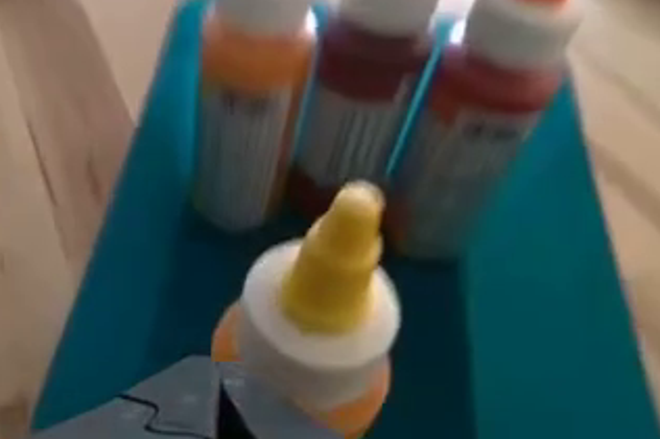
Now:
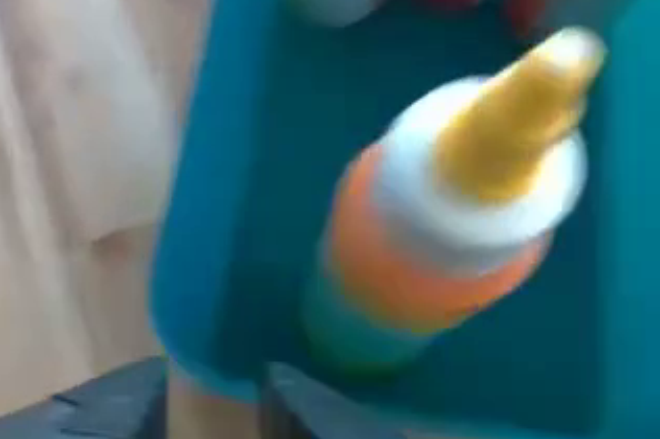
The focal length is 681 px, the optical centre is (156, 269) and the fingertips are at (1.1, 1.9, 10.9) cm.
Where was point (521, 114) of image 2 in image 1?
[338, 244]
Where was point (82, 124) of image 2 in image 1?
out of view
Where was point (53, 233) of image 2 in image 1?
out of view
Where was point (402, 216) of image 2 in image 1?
[263, 344]
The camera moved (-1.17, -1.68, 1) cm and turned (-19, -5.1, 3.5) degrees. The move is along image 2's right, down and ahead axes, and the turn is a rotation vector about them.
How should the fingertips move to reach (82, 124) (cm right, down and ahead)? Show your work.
Same point in image 1: out of view, so can't triangulate
Estimated depth: about 22.0 cm
Right of the camera = (x - centre x) * depth / focal length = (82 - 156) * 22.0 / 681 = -2.4 cm
Down from the camera = (y - centre y) * depth / focal length = (124 - 269) * 22.0 / 681 = -4.7 cm
From the fingertips = (right, down, depth) - fingertips = (-2.4, -4.7, 22.0) - (1.1, 1.9, 10.9) = (-3.5, -6.6, 11.1) cm
Between the fingers? no
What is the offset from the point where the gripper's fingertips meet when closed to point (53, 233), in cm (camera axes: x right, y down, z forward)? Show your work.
Same point in image 1: out of view, so can't triangulate
Estimated depth: about 20.9 cm
Right of the camera = (x - centre x) * depth / focal length = (53 - 156) * 20.9 / 681 = -3.2 cm
Down from the camera = (y - centre y) * depth / focal length = (233 - 269) * 20.9 / 681 = -1.1 cm
From the fingertips = (right, down, depth) - fingertips = (-3.2, -1.1, 20.9) - (1.1, 1.9, 10.9) = (-4.3, -3.0, 10.0) cm
Between the fingers? no
